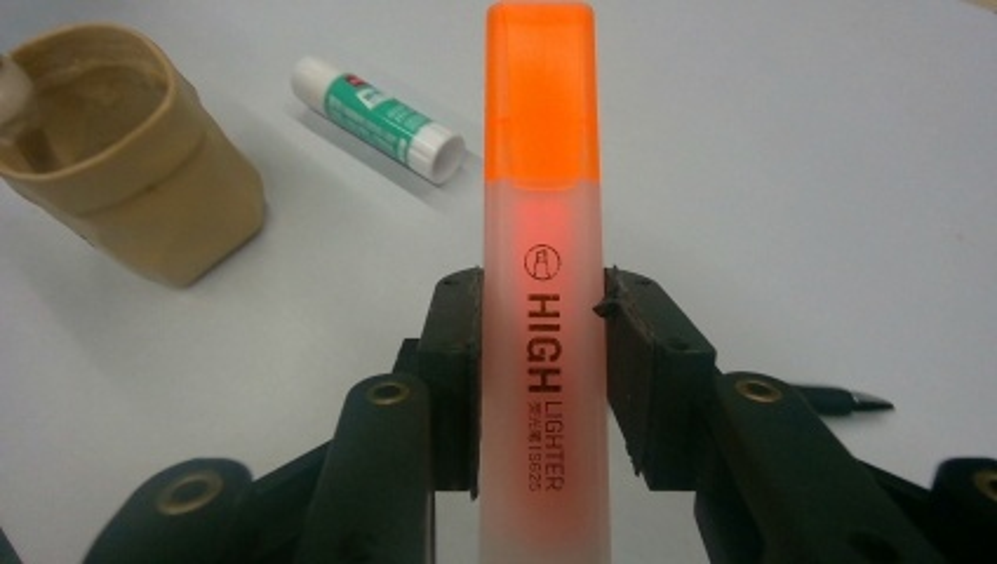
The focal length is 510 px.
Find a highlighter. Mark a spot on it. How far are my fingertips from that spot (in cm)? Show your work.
Where the fingertips would meet: pixel (538, 310), depth ≈ 11.2 cm
Highlighter: pixel (542, 212), depth ≈ 9.1 cm
Forward = object depth − fingertip depth = 9.1 − 11.2 = -2.1 cm
Right of the fingertips ≈ -0.1 cm
Down from the fingertips ≈ -1.9 cm
Straight-line distance = √(forward² + right² + down²) = √((-2.1)² + (-0.1)² + (-1.9)²) = 2.8 cm
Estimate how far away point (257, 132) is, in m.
0.269
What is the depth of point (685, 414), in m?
0.074
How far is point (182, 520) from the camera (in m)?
0.051
